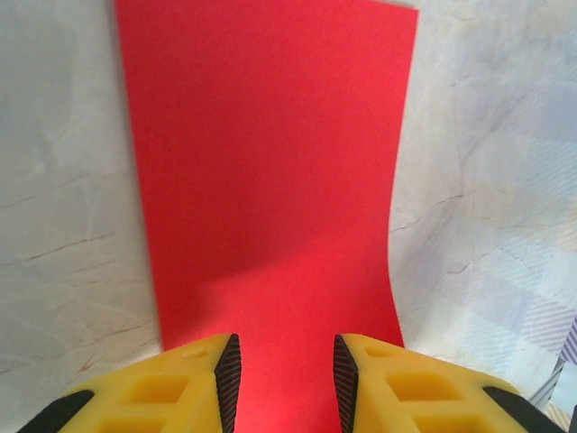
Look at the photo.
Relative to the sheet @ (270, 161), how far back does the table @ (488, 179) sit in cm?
The range offset of the table @ (488, 179) beyond the sheet @ (270, 161) is 9.2 centimetres.
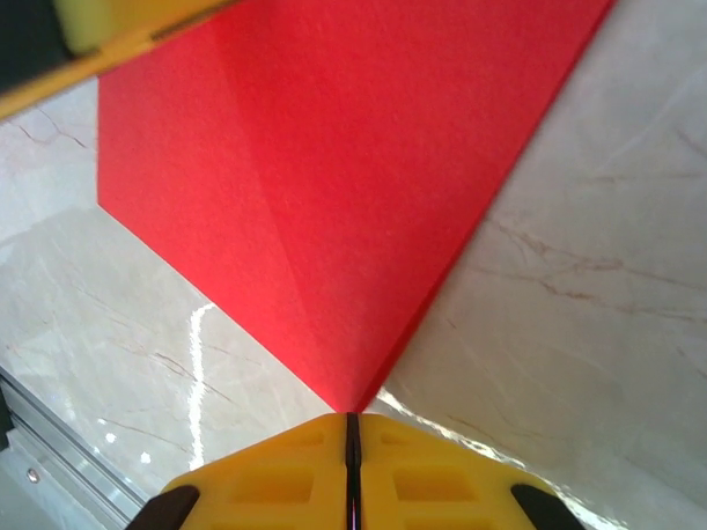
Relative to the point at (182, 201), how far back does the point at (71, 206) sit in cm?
The range offset of the point at (71, 206) beyond the point at (182, 201) is 3.0 centimetres.
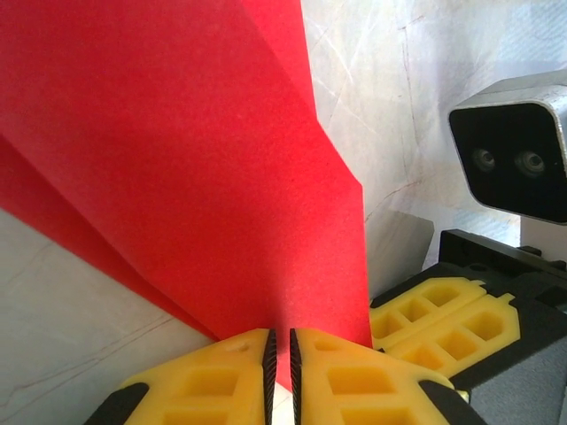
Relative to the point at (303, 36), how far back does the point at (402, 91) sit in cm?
The range offset of the point at (402, 91) beyond the point at (303, 36) is 3.6 centimetres.
